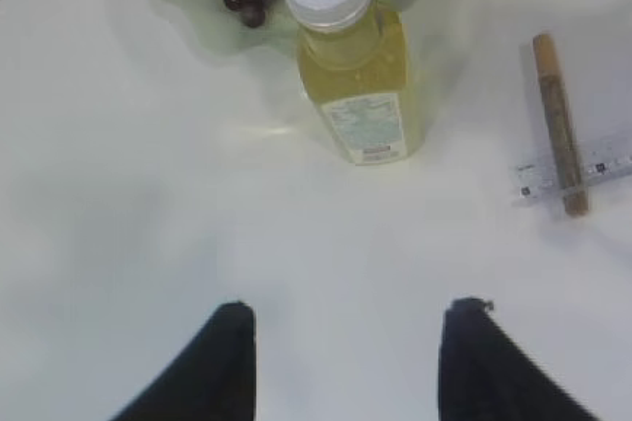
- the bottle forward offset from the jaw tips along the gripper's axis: 26.0 cm
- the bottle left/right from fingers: right by 0.6 cm
